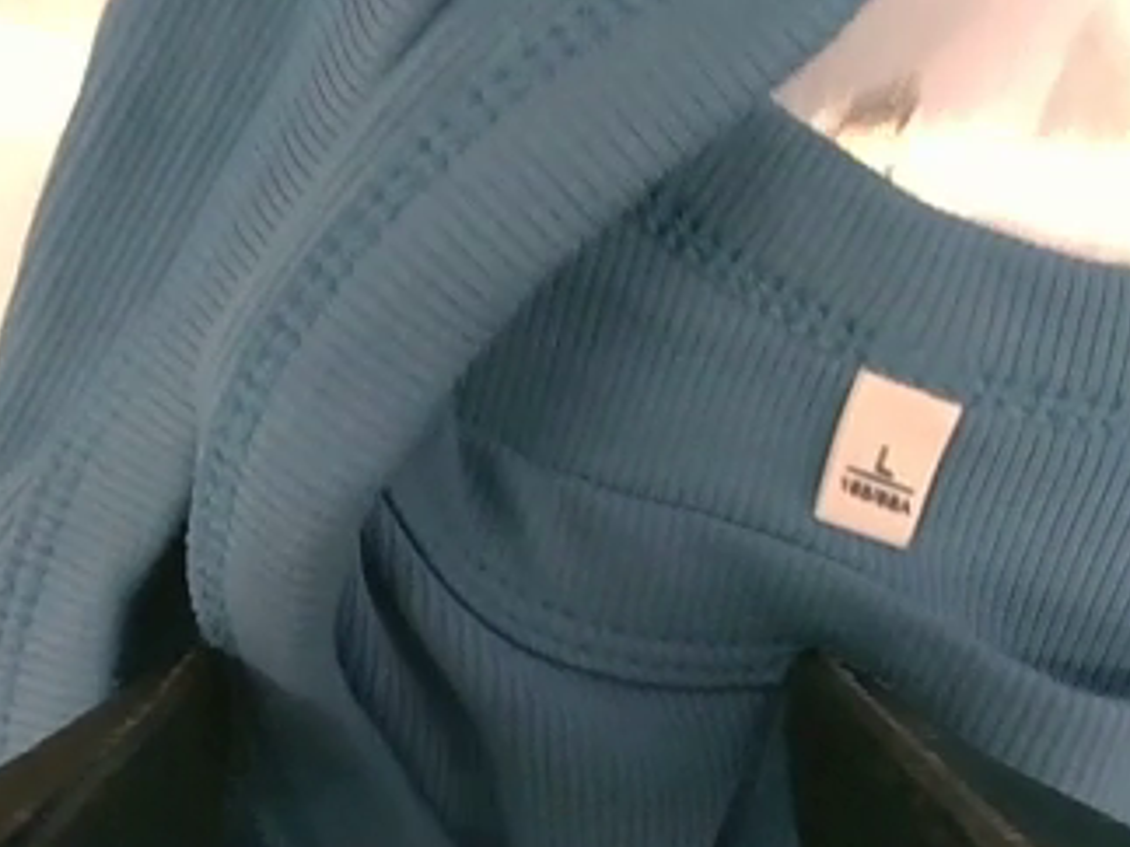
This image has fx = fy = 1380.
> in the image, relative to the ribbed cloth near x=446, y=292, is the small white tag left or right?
right
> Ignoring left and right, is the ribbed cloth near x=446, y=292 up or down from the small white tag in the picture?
up
